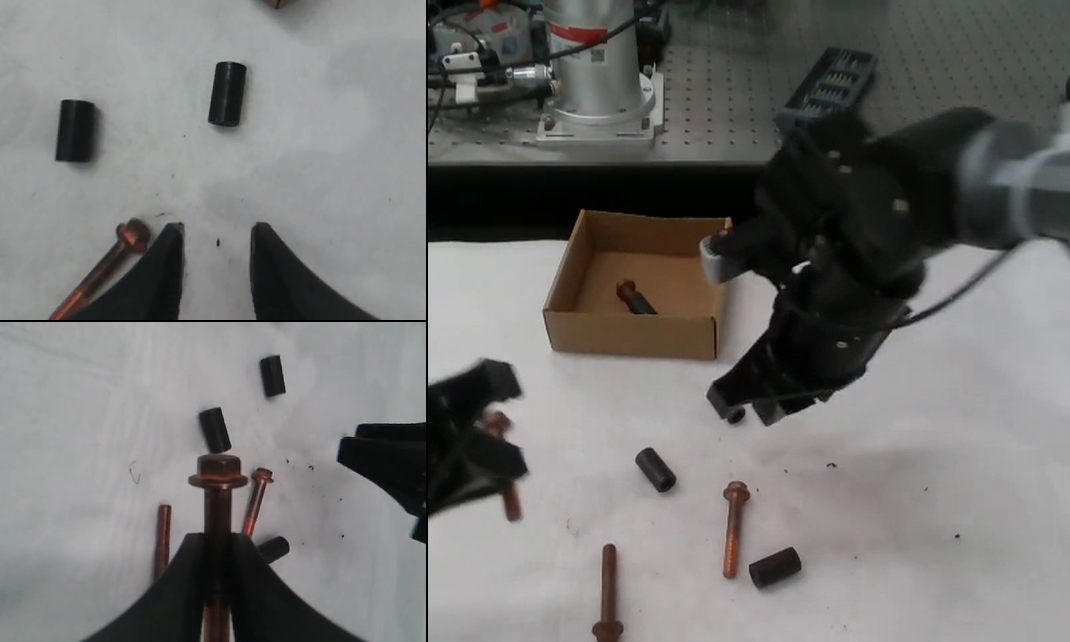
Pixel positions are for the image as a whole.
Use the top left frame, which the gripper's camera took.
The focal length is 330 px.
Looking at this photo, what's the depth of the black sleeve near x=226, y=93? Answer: ~7 inches
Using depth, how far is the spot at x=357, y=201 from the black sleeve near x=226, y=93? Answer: ~4 inches
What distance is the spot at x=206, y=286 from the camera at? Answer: ~8 inches
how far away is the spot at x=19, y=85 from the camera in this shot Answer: ~8 inches
